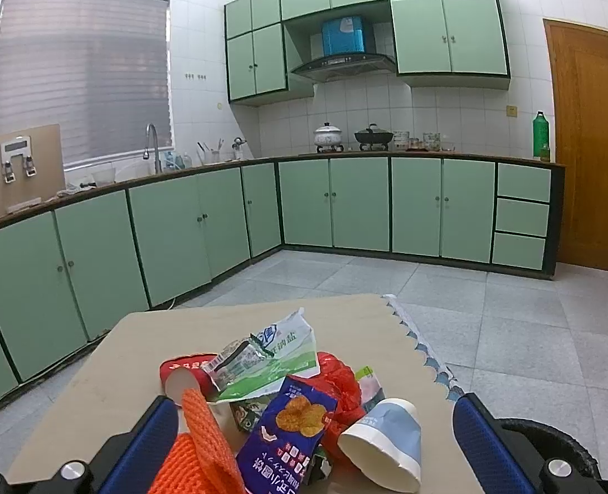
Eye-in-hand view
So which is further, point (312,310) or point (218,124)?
point (218,124)

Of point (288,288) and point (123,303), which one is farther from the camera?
point (288,288)

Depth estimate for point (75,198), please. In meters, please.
1.35

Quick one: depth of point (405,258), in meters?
2.38

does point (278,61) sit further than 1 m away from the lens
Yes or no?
Yes.

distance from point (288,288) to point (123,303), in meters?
0.97

